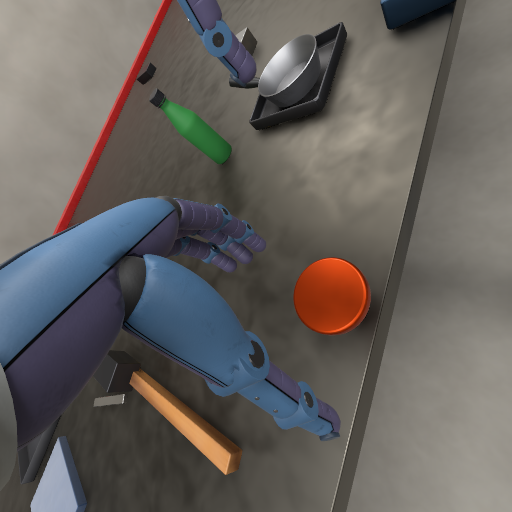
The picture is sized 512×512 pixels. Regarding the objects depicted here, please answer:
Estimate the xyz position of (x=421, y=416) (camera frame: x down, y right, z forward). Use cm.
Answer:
(60.3, 62.1, 94.9)

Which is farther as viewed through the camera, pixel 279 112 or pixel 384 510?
pixel 384 510

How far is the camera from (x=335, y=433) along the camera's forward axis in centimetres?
12.9

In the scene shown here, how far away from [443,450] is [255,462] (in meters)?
0.964

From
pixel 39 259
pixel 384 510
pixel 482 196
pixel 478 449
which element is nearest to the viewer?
pixel 39 259

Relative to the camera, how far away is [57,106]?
2182mm

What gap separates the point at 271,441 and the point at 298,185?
0.369 m

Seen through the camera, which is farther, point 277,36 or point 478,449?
point 478,449

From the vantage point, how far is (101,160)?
1517mm

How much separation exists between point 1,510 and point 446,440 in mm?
1448

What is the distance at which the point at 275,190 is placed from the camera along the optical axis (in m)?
0.457

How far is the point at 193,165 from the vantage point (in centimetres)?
70.3

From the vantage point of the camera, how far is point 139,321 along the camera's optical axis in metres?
0.080

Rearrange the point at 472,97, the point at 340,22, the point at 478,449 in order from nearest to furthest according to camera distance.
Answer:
the point at 340,22 < the point at 478,449 < the point at 472,97

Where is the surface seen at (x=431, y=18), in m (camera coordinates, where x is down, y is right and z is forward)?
(-0.344, 0.254, 0.366)

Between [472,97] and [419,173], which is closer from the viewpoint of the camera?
[419,173]

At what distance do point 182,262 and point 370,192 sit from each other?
0.411 metres

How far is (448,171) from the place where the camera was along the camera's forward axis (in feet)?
3.827

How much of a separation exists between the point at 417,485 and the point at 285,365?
3.361 feet

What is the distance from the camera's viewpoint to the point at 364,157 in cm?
36.1

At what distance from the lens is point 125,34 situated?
2.474 metres

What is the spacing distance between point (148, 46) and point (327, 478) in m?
2.326

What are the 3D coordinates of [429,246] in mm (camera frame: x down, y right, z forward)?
(-42, 766, 1116)
